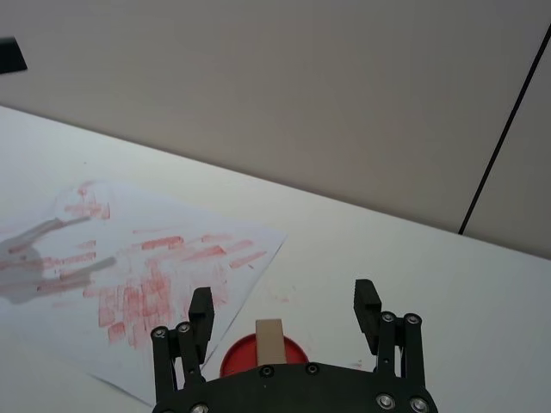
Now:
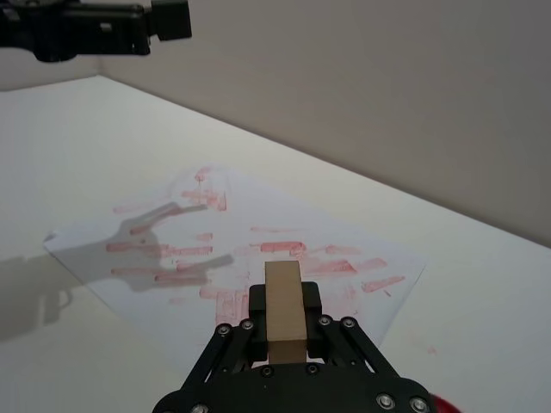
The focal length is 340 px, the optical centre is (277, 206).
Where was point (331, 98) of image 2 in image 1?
[200, 106]
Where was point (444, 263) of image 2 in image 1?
[300, 235]
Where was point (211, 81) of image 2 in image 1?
[88, 97]
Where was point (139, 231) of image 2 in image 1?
[18, 249]
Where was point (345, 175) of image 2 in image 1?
[223, 173]
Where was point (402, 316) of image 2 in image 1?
[262, 281]
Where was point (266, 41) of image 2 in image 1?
[134, 58]
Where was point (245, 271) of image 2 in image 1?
[128, 268]
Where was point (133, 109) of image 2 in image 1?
[6, 130]
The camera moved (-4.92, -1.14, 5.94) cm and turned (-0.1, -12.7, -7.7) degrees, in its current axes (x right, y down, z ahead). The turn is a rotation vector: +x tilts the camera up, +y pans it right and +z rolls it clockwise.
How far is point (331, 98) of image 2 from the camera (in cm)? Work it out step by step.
Match in image 1: (200, 106)
Lens distortion: small
Corrected for the turn = (200, 106) rotated by (0.1, 12.7, 7.7) degrees = (290, 103)
Shift in x = 290 - 331 = -41 px
Pixels from centre = 290 - 277 = 13 px
Depth = (focal length * move right - pixels from centre * move ahead) / shift = (340 * (-4.92) - 13 * 5.94) / (-41) = (-1672.8 - 77.22) / (-41) = -1750.02 / (-41) = 42.7 cm
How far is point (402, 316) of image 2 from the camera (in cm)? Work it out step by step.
Match in image 1: (262, 281)
Lens distortion: small
Corrected for the turn = (262, 281) rotated by (0.1, 12.7, 7.7) degrees = (328, 284)
Shift in x = 328 - 402 = -74 px
Pixels from centre = 328 - 277 = 51 px
Depth = (focal length * move right - pixels from centre * move ahead) / shift = (340 * (-4.92) - 51 * 5.94) / (-74) = (-1672.8 - 302.94) / (-74) = -1975.74 / (-74) = 26.7 cm
